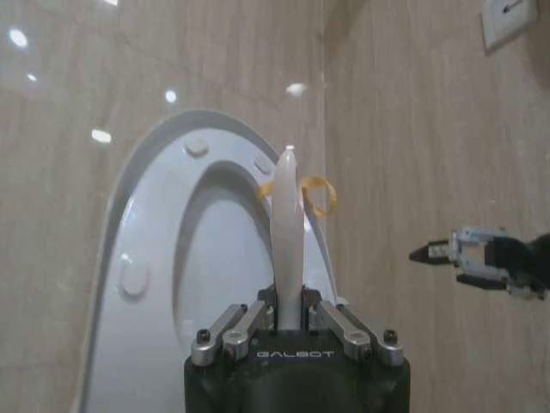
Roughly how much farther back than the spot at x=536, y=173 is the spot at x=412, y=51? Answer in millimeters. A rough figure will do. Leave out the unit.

278

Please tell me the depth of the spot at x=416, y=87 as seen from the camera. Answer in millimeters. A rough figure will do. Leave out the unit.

782

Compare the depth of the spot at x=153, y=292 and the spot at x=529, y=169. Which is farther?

spot at x=529, y=169

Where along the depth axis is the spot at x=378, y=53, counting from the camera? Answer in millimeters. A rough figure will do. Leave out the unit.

919

